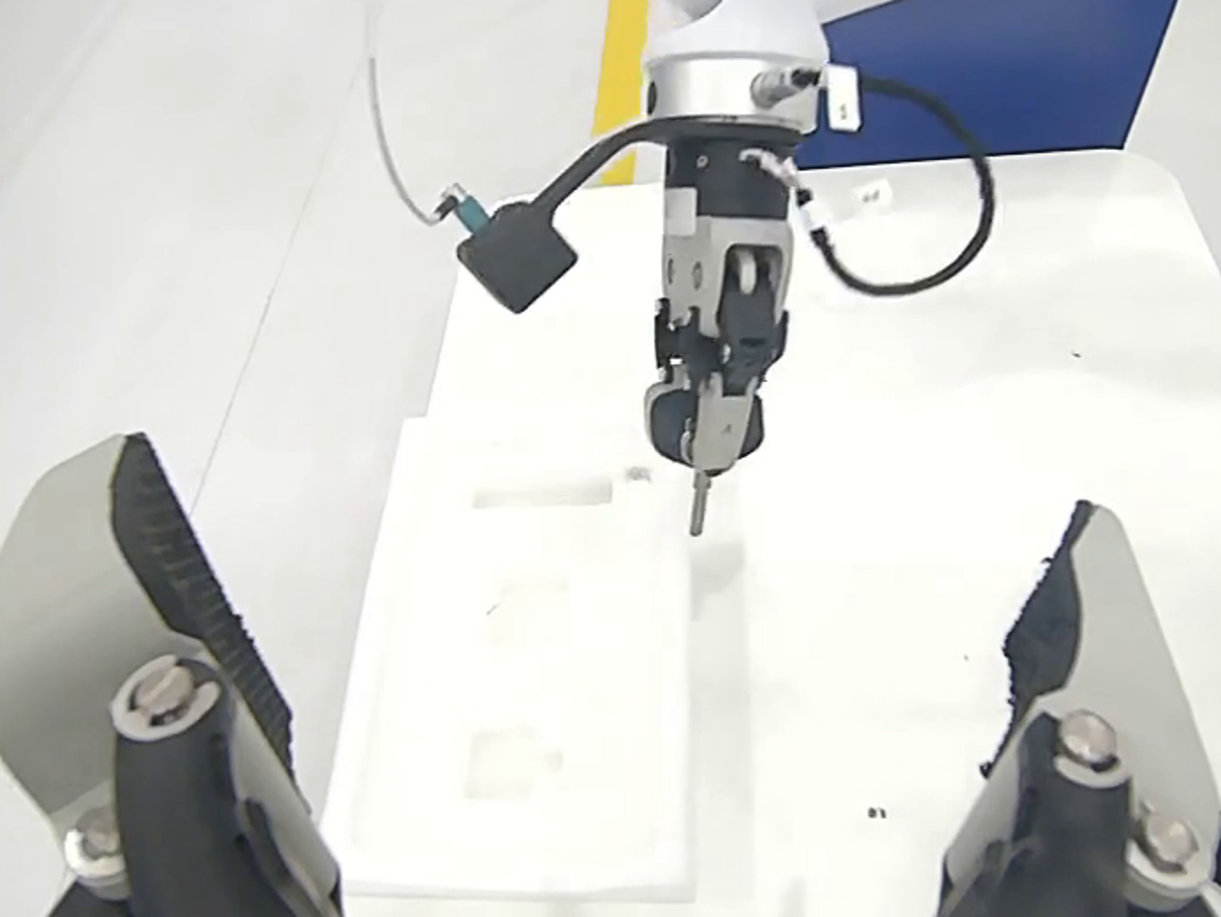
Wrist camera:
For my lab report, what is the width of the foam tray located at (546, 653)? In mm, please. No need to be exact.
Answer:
198
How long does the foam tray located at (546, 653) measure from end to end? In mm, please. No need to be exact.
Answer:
279
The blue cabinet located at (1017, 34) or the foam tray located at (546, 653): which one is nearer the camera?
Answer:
foam tray
